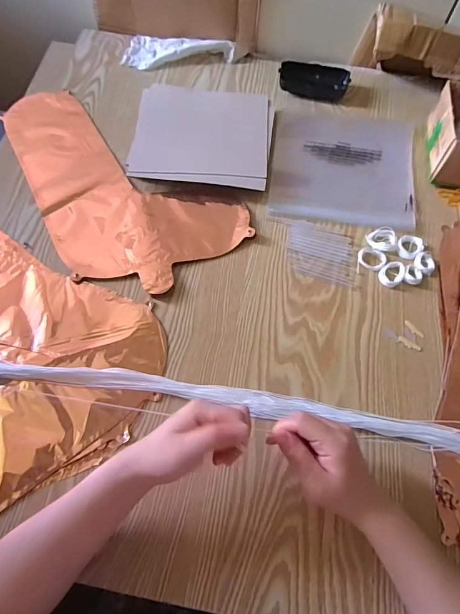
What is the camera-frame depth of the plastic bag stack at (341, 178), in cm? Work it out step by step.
Edge pixels: (268, 176), (413, 176)
Physical size across the line of sight ~ 21.1 cm
Size in the image = 413 - 268 = 145 px
Focal length ~ 370 px
Depth = focal length * physical size / size in the image = 370 * 21.1 / 145 = 53.8 cm
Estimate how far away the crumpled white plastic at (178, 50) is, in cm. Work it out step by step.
Edge pixels: (123, 53), (235, 53)
Physical size across the line of sight ~ 18.7 cm
Size in the image = 235 - 123 = 112 px
Depth = focal length * physical size / size in the image = 370 * 18.7 / 112 = 61.8 cm
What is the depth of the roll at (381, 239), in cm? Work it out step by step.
Edge pixels: (365, 239), (397, 239)
Physical size across the line of sight ~ 4.2 cm
Size in the image = 397 - 365 = 32 px
Depth = focal length * physical size / size in the image = 370 * 4.2 / 32 = 48.6 cm
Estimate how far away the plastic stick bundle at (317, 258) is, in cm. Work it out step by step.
Edge pixels: (286, 244), (355, 263)
Physical size across the line of sight ~ 9.2 cm
Size in the image = sqrt((355 - 286)**2 + (263 - 244)**2) = 72 px
Depth = focal length * physical size / size in the image = 370 * 9.2 / 72 = 47.3 cm
